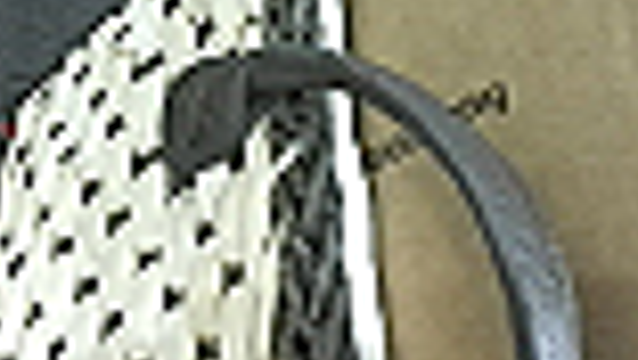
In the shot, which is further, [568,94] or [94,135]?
[94,135]

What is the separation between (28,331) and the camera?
25.5cm

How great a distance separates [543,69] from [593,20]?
16 mm

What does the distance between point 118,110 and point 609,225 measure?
168mm

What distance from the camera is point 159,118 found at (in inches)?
9.00

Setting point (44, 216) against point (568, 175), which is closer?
point (568, 175)

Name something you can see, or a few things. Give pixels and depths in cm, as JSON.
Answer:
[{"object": "cream chunky-woven basket", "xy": [143, 306], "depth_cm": 21.3}, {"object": "black loop handle", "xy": [494, 200], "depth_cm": 13.7}]

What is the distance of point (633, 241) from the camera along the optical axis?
145 millimetres

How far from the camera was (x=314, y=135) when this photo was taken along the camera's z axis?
18.6 cm

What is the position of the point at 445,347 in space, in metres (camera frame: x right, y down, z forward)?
(0.028, 0.037, 0.161)

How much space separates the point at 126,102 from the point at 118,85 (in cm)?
1.2

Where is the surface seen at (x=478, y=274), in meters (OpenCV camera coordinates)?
(0.035, 0.020, 0.158)

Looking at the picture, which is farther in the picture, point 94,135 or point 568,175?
point 94,135

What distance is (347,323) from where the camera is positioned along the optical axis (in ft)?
0.55

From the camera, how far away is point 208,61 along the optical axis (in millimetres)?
204

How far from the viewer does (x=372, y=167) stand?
185 millimetres

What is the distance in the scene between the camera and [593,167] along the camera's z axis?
15.4cm

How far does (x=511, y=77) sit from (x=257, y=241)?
2.90 inches
